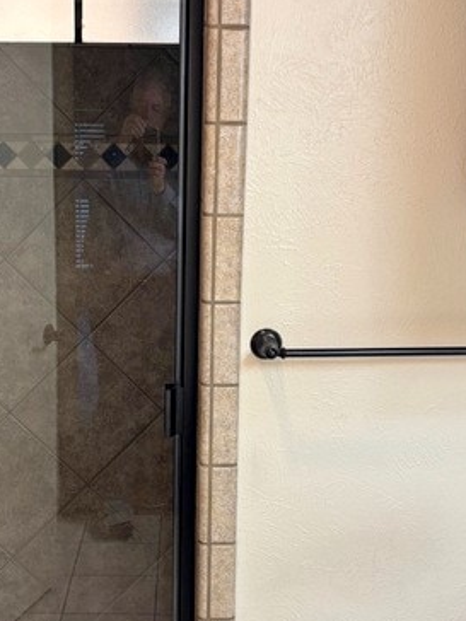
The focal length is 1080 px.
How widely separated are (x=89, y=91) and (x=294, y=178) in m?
0.42

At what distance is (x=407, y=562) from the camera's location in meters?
2.06

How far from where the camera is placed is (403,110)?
192 cm

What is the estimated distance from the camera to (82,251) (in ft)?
6.69

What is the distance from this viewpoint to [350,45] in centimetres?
189

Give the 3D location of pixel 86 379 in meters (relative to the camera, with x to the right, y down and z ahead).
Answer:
(-0.28, 0.13, 2.07)

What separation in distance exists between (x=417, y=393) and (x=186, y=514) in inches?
19.4

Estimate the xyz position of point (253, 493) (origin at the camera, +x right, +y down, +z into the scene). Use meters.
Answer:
(0.04, 0.34, 1.99)

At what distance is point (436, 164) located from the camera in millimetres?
1946

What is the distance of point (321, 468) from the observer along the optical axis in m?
2.00

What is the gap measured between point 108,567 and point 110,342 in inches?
18.0

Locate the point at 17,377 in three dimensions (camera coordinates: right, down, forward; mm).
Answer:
(-417, 131, 2066)

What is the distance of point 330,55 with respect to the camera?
1892 mm

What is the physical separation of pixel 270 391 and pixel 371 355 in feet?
0.63

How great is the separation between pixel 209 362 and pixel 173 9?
0.63 m

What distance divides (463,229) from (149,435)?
0.70 metres

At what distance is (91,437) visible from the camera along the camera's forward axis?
209 centimetres

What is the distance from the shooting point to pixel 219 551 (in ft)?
6.49
